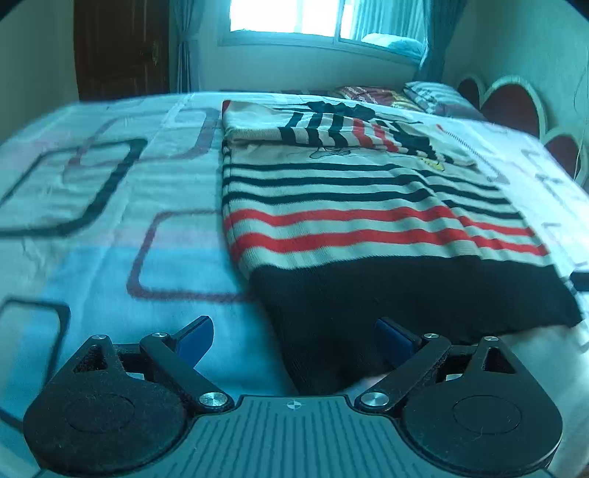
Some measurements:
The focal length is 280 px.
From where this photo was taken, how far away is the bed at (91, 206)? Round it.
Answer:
The camera is 0.25 metres from the bed at (91, 206).
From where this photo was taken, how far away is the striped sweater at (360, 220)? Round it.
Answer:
The camera is 0.25 metres from the striped sweater at (360, 220).
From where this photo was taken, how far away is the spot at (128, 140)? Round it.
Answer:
The camera is 0.37 metres from the spot at (128, 140).
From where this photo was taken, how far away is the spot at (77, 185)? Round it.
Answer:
The camera is 0.28 metres from the spot at (77, 185).
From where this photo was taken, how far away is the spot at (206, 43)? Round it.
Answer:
The camera is 1.42 metres from the spot at (206, 43).
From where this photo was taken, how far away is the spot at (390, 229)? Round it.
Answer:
The camera is 0.25 metres from the spot at (390, 229).
